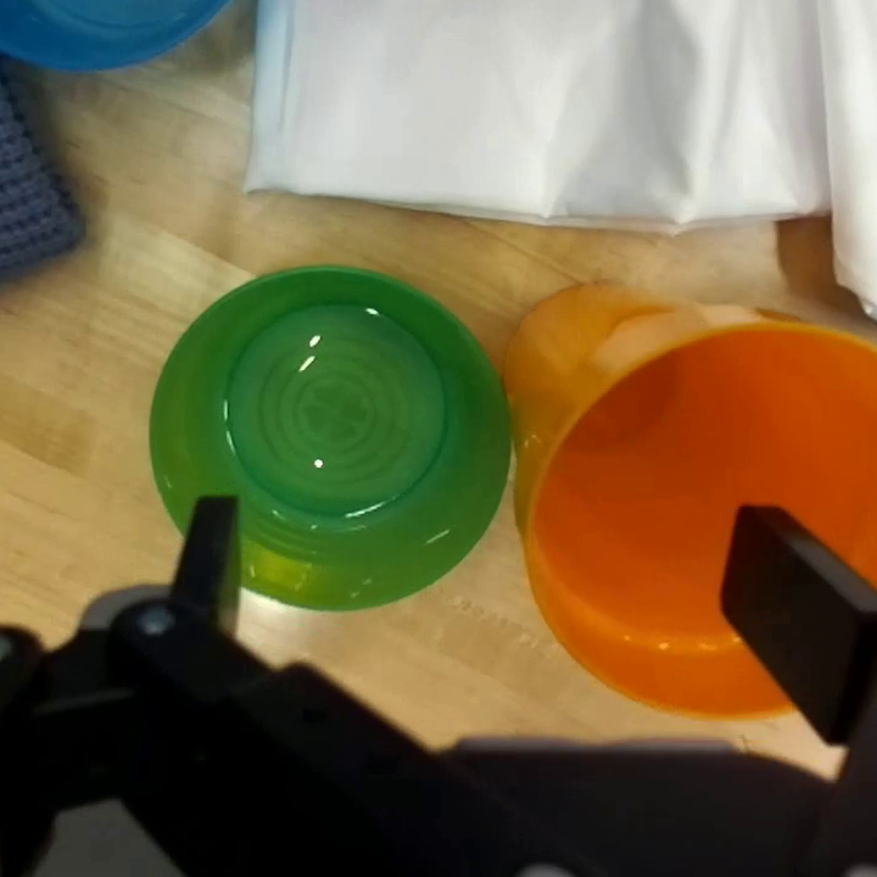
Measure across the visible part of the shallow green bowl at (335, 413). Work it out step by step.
True span ≈ 12.1 cm
Edges: (200, 315), (464, 557)
Span in the image = √((464 − 200)² + (557 − 315)²) = 358 px
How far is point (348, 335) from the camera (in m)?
0.33
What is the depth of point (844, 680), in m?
0.13
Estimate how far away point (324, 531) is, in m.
0.34
